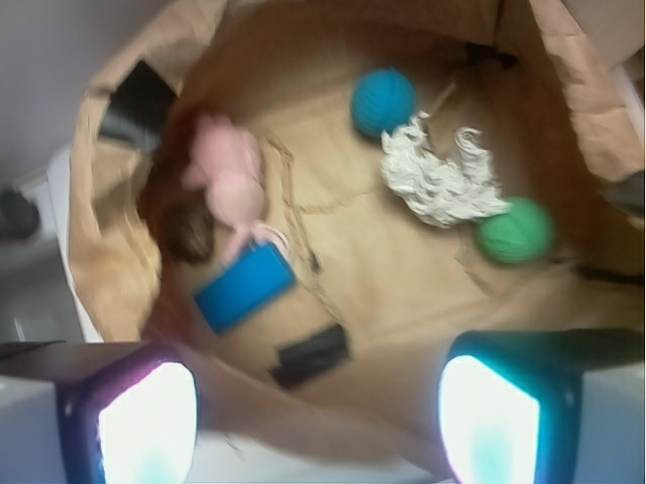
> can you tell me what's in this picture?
a gripper's view down into a brown paper bag or lining holding a pink soft toy, a blue ball, a green ball, a blue block, a crumpled white thing and some dark objects.
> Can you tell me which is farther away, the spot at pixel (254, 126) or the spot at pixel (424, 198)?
the spot at pixel (254, 126)
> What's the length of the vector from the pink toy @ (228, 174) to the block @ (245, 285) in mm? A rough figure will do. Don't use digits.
sixty-five millimetres
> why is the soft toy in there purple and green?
it's actually pink all over, not purple and green.
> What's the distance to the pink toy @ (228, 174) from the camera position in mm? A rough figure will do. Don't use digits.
one hundred eighty-nine millimetres
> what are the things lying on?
brown paper
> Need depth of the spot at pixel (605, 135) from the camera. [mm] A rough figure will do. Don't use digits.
one hundred thirteen millimetres
